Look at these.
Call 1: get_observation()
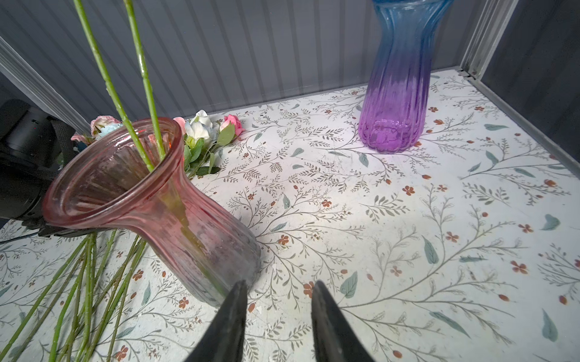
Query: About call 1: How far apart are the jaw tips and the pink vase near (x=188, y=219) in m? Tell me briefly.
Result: I'd put it at 0.108 m.
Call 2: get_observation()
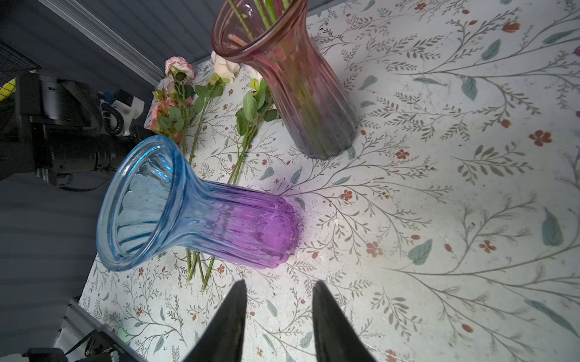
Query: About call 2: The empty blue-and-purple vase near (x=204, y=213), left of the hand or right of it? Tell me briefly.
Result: Going by the photo, left.
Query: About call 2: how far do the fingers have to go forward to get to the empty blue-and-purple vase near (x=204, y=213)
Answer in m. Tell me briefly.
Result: Around 0.095 m to go.
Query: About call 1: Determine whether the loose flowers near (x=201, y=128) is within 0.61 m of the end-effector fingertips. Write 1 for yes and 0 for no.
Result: 1
